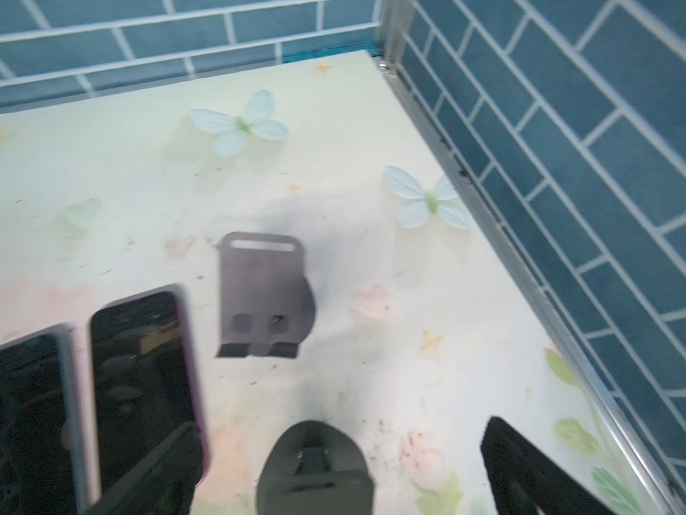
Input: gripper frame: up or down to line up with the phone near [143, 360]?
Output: down
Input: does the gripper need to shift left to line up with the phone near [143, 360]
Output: yes
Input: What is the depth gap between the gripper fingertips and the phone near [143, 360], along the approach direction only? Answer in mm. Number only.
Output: 119
